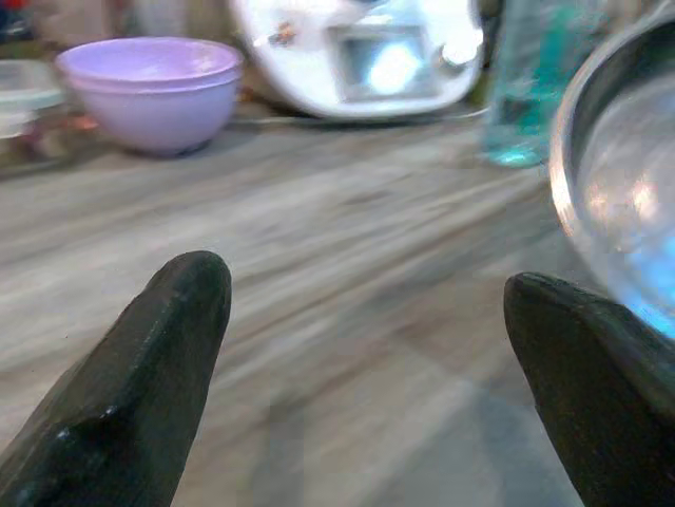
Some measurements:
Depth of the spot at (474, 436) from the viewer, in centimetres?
15.2
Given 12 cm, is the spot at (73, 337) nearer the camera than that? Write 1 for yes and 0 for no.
0
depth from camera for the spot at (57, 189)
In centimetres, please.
29.3
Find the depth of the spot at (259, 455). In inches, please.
5.6
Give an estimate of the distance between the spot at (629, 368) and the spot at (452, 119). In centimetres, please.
44.6
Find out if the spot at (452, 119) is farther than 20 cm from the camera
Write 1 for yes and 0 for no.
1
